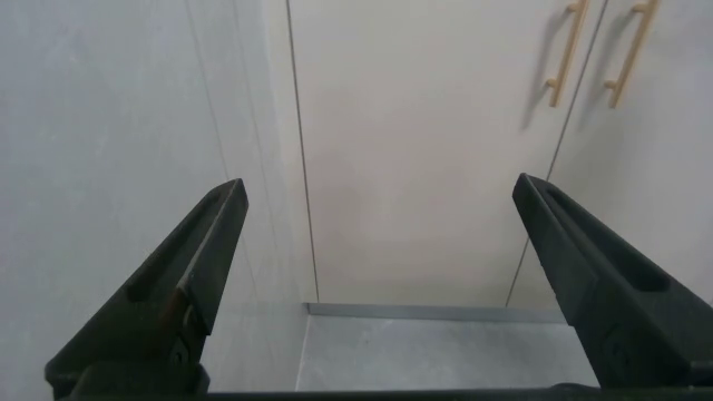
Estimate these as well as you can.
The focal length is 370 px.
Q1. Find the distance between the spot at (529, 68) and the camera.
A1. About 492 mm

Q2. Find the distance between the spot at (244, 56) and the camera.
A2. About 393 mm

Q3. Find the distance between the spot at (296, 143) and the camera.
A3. About 568 mm

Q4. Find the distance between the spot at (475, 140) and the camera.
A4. About 557 mm

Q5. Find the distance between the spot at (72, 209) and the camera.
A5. About 168 mm

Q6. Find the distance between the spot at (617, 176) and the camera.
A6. About 598 mm

